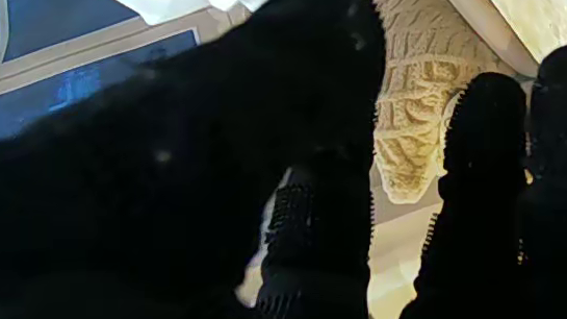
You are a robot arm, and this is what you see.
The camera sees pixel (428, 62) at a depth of 568 mm.
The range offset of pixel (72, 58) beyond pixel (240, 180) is 643 mm.
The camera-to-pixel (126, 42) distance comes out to 701 mm.
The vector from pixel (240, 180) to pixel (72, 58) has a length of 694 mm.
